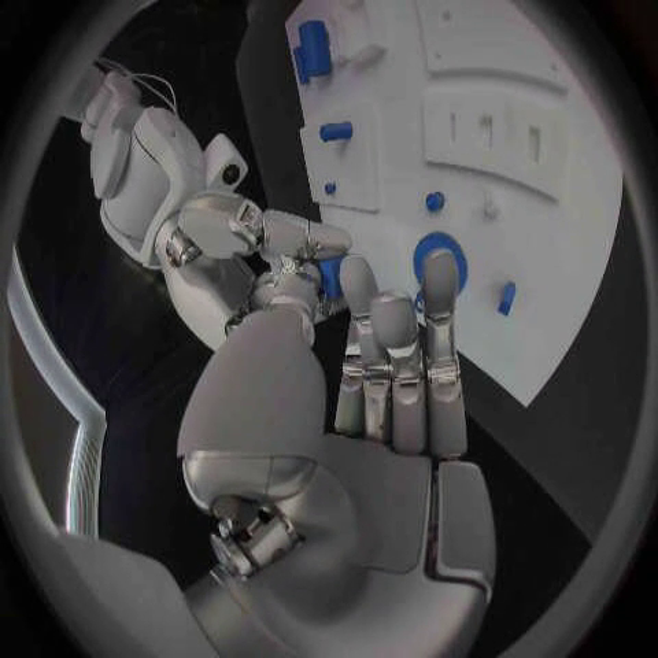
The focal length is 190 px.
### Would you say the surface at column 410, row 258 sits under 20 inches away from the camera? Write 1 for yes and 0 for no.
1

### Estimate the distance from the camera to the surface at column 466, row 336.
~7.1 inches

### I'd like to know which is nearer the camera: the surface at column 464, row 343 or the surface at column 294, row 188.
The surface at column 464, row 343

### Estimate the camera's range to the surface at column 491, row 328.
~5.9 inches

